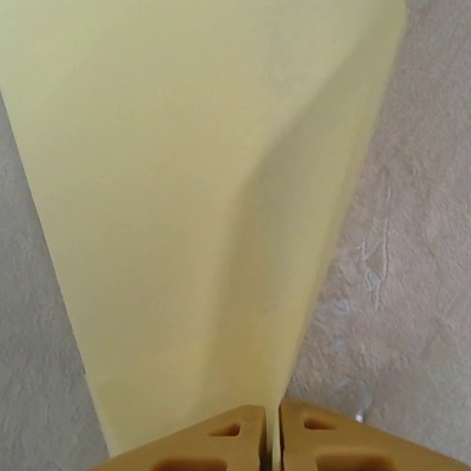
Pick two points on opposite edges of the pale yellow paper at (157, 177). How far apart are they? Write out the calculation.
True span ≈ 8.7 cm
Opposite edges: (39, 213), (376, 112)
Span in pixels = sqrt((376 - 39)^2 + (213 - 112)^2) = 352 px
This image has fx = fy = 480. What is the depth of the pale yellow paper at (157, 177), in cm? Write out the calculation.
Depth = focal length * true span / span in pixels = 480 * 8.7 / 352 = 11.9 cm
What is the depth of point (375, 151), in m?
0.111
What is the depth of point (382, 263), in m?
0.103
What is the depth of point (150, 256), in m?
0.111
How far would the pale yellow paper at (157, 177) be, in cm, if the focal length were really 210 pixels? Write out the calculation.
Depth = focal length * true span / span in pixels = 210 * 8.7 / 352 = 5.2 cm
